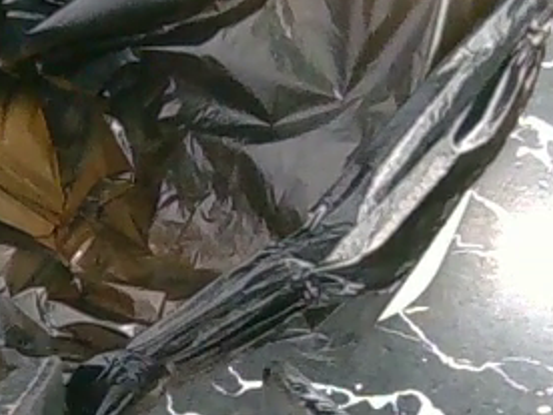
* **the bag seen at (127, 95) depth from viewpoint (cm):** 17.8
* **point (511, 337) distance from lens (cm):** 37.7
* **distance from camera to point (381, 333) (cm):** 39.0
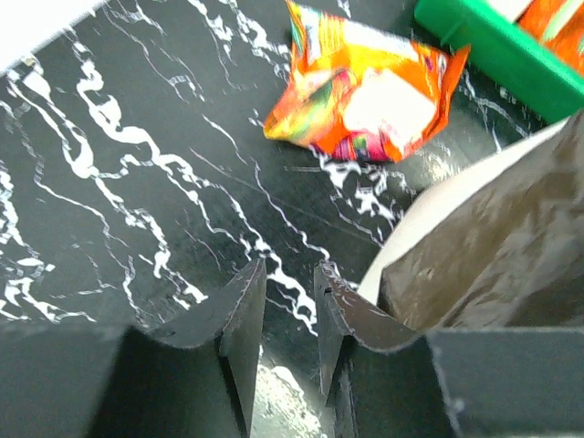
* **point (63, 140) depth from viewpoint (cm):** 28.7
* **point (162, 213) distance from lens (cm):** 29.0
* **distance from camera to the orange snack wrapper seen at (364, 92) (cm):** 26.8
